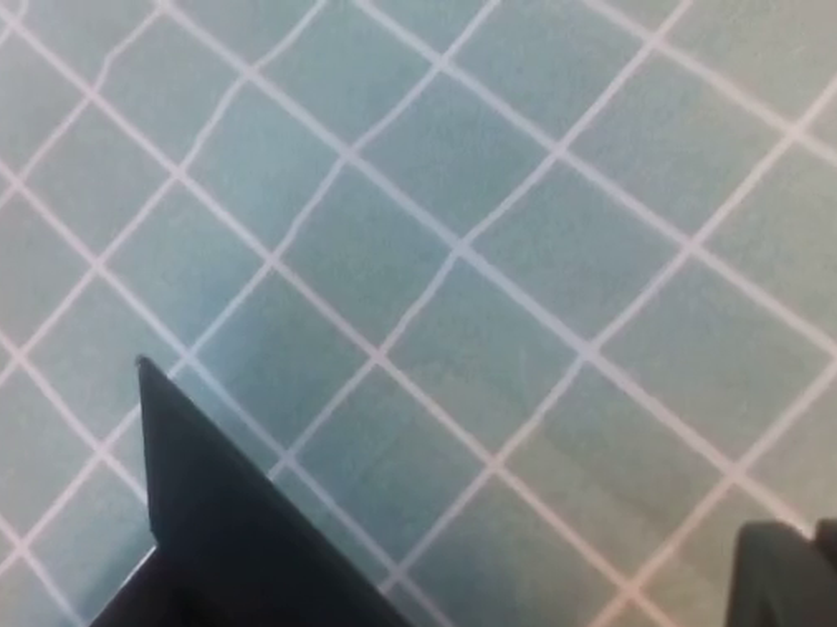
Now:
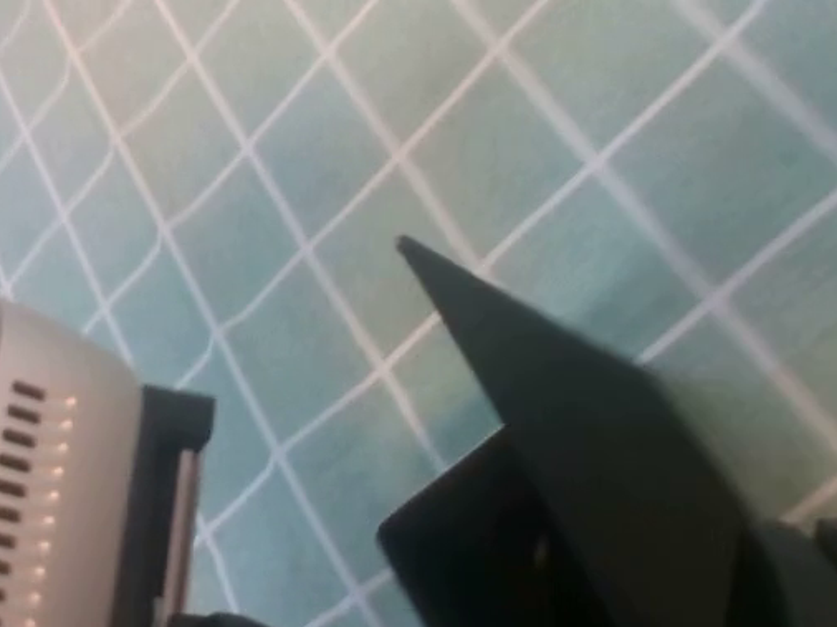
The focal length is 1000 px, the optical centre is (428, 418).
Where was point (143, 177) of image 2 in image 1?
out of view
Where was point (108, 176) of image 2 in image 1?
out of view
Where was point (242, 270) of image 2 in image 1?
out of view
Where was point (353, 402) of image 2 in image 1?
out of view
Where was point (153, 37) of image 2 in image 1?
out of view
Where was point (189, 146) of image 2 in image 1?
out of view
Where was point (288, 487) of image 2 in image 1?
out of view
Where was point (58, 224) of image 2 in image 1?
out of view
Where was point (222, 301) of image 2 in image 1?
out of view
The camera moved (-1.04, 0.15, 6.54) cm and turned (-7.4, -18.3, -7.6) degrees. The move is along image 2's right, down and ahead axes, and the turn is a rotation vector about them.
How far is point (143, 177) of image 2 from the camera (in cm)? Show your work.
In image 1: out of view, so can't triangulate
Estimated depth ≈ 34.2 cm
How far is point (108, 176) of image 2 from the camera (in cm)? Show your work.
In image 1: out of view, so can't triangulate
Estimated depth ≈ 35.3 cm
